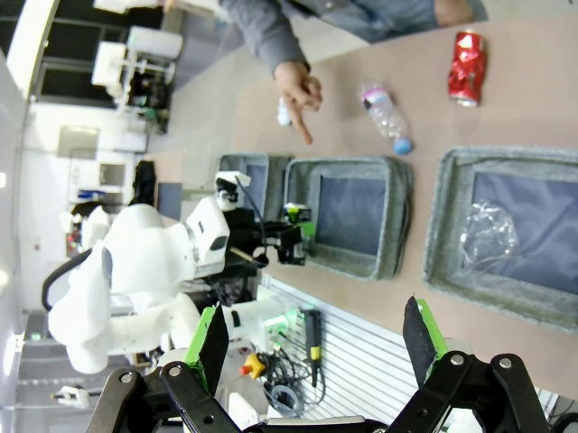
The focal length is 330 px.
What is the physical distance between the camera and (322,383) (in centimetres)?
96.9

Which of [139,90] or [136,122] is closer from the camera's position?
[139,90]

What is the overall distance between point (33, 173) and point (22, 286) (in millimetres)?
2185

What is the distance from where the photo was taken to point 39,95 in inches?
190.66

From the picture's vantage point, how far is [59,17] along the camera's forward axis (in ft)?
15.692

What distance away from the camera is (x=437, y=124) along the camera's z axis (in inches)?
21.12

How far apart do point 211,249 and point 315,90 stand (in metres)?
0.358

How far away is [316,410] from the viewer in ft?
3.227

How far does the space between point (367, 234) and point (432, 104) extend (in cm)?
29.2

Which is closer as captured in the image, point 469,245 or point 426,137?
point 469,245

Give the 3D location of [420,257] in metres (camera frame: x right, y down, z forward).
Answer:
(0.242, 0.061, 0.569)

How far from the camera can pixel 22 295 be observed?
15.848 ft

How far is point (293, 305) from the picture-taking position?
1.089 meters

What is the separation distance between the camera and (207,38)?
395.9 cm

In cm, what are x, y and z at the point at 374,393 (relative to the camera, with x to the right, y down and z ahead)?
(23.8, 46.4, 80.6)

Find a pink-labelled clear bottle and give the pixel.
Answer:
(386,114)

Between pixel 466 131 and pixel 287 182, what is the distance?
0.409 metres

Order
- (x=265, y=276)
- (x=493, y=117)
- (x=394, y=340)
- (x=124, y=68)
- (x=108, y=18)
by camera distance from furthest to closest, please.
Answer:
(x=108, y=18) > (x=124, y=68) > (x=265, y=276) > (x=394, y=340) > (x=493, y=117)
